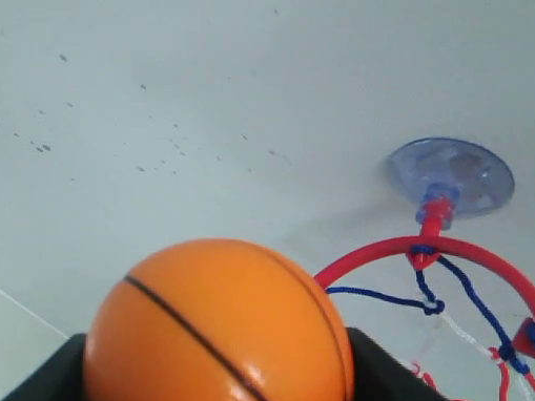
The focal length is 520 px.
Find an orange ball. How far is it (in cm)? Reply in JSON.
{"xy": [220, 377], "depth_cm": 8.9}
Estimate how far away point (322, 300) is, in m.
0.105
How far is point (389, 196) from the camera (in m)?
0.204
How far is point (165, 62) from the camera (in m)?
0.201
